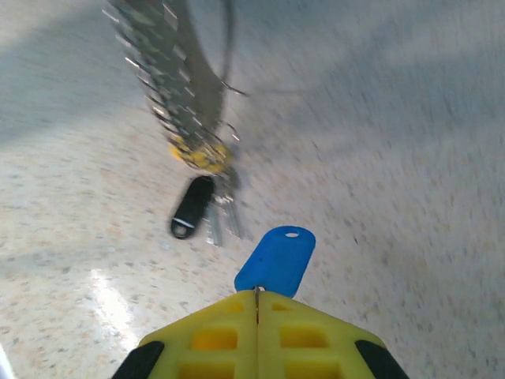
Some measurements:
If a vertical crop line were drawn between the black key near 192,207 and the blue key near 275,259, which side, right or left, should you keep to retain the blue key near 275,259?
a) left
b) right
b)
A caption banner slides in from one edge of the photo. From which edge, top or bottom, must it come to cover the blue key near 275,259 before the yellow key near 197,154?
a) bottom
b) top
a)
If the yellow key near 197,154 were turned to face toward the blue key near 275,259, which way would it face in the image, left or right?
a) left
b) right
b)
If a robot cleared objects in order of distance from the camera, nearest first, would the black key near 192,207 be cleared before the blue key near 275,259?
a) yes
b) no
b)
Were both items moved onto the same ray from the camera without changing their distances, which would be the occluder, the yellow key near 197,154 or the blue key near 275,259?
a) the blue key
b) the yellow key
a)
